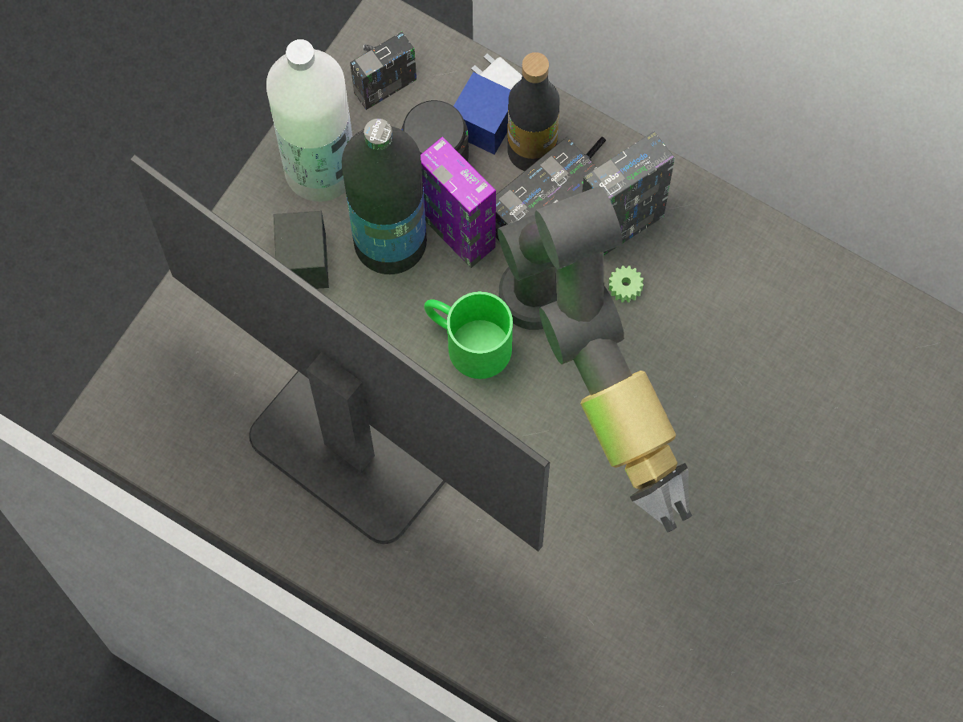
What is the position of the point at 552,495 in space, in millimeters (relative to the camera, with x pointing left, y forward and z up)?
(-82, 2611, -155)

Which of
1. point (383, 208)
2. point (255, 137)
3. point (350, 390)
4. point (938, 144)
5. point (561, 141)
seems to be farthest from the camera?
point (255, 137)

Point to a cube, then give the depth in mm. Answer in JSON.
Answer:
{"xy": [485, 111], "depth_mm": 2703}

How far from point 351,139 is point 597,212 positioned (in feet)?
1.281

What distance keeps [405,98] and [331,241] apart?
0.686 feet

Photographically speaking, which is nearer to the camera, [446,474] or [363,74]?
[446,474]

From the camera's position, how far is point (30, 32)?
3.772 m

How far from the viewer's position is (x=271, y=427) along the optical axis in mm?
2628

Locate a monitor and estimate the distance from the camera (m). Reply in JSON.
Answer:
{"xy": [347, 390], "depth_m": 2.358}

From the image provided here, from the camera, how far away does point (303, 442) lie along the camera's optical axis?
8.603ft

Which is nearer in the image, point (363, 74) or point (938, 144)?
point (363, 74)

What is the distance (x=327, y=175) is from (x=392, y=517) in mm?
412

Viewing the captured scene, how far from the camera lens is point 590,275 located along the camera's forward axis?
2.258 metres

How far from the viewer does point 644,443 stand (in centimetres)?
228.4

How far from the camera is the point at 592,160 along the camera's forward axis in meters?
2.748

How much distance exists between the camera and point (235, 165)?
369.1cm

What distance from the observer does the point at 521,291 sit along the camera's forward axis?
261.8cm

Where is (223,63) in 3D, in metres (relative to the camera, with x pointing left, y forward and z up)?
(0.429, 3.751, 0.494)

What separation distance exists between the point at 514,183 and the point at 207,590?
2.216 feet
